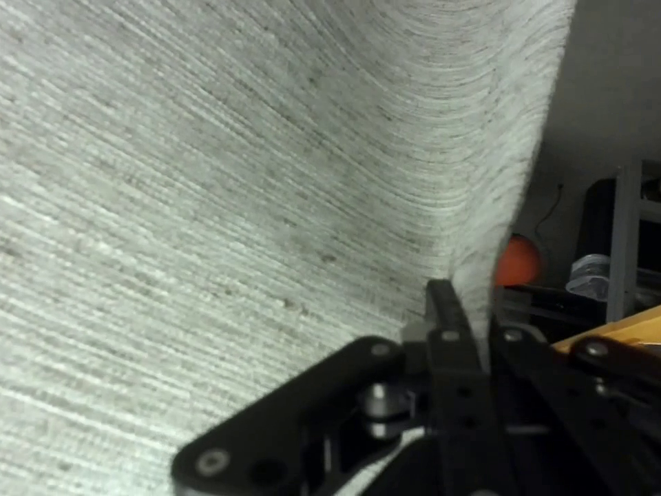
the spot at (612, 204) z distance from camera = 2.3 metres
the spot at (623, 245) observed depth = 2.1 metres
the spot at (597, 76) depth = 1.9 metres
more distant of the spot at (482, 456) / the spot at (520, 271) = The spot at (520, 271)
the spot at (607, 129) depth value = 2.1 metres
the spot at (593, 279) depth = 2.3 metres
